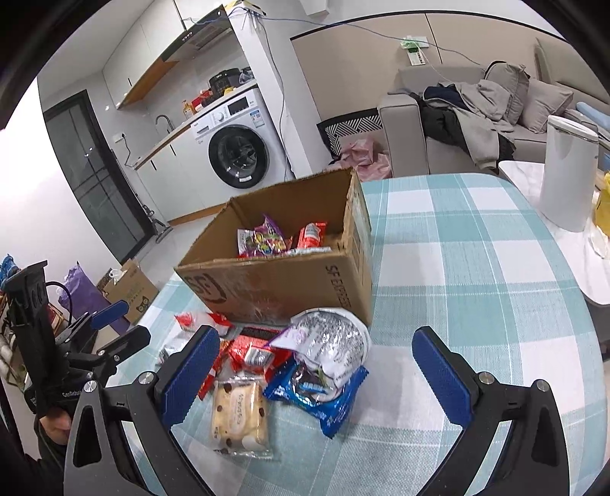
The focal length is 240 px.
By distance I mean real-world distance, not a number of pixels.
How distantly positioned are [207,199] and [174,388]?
8.333ft

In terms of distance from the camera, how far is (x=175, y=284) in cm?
45.1

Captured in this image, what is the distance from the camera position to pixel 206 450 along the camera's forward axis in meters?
0.17

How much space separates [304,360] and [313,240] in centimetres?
18.5

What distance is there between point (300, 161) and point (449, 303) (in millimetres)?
1774

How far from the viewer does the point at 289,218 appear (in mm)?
366

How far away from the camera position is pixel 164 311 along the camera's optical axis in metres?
0.39

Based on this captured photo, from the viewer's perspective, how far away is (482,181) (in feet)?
1.22

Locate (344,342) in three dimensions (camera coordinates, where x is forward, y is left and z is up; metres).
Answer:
(0.171, -0.021, -0.060)

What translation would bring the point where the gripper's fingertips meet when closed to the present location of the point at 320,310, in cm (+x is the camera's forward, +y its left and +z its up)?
(6.9, -0.3, -0.3)

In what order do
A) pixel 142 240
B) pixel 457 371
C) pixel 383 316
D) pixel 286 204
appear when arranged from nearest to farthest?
pixel 457 371 → pixel 383 316 → pixel 286 204 → pixel 142 240

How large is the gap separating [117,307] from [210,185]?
2.16 m

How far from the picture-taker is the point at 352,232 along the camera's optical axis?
0.19 m

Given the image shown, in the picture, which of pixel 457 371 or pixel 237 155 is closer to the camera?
pixel 457 371

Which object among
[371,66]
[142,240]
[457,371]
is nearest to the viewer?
[457,371]

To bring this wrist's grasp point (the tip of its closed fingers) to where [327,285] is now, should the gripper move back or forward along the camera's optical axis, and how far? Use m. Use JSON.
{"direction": "forward", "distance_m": 0.069}

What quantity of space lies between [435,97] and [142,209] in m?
3.29

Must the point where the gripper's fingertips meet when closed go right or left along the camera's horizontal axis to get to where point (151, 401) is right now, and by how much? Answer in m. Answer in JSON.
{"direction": "left", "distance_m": 0.053}

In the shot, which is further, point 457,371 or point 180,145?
point 180,145

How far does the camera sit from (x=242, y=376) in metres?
0.23

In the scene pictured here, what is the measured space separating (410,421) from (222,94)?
7.952 feet

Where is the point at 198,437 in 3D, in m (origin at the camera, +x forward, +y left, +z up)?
(0.188, 0.134, -0.197)

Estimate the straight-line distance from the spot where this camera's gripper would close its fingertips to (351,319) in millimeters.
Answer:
61

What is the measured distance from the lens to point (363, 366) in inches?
8.31

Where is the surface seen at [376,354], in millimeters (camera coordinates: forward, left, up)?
(215, -60, -90)

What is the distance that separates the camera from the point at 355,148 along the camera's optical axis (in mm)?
2046

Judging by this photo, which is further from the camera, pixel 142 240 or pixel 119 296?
pixel 142 240
